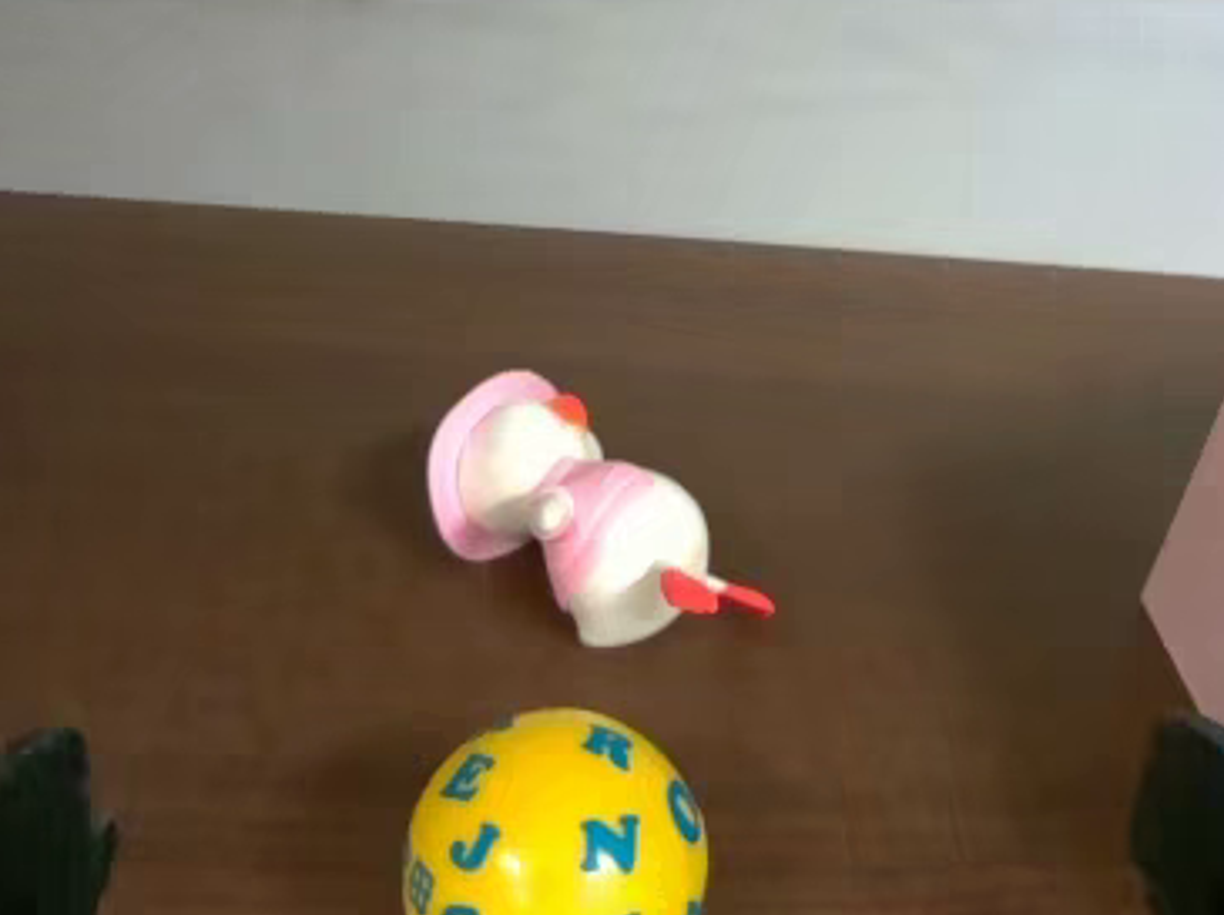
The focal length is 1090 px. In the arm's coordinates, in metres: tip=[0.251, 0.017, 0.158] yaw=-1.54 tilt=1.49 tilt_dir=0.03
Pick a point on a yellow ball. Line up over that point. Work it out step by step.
Yellow ball: at (554, 849)
Going straight down, the gripper lands: below the image
Gap right in the image ≈ -0.007 m
Gap up in the image ≈ 0.078 m
Image right, in the arm's axes = (cos(yaw), sin(yaw)) = (cos(-1.54), sin(-1.54)) = (0.031, -1.000)
Image up, in the arm's axes = (-sin(yaw), cos(yaw)) = (1.000, 0.031)
Move = gap right × image right + gap up × image up = -0.007 × (0.031, -1.000) + 0.078 × (1.000, 0.031) = (0.078, 0.009) m
Target = tip + move = (0.251, 0.017) + (0.078, 0.009) = (0.329, 0.026) m
Length of the move = √(0.078² + 0.009²) = 0.079 m
Lined up to begin with (within 0.02 m)? 0.079 ≥ 0.02, so no
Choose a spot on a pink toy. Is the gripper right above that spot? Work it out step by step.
Pink toy: at (528, 480)
Going straight down, the gripper lands: below the image
Gap right in the image ≈ -0.024 m
Gap up in the image ≈ 0.221 m
Image right, in the arm's axes = (cos(yaw), sin(yaw)) = (cos(-1.54), sin(-1.54)) = (0.031, -1.000)
Image up, in the arm's axes = (-sin(yaw), cos(yaw)) = (1.000, 0.031)
Move = gap right × image right + gap up × image up = -0.024 × (0.031, -1.000) + 0.221 × (1.000, 0.031) = (0.220, 0.031) m
Target = tip + move = (0.251, 0.017) + (0.220, 0.031) = (0.471, 0.048) m
Length of the move = √(0.220² + 0.031²) = 0.222 m
Lined up (within 0.02 m)? 0.222 ≥ 0.02, so no
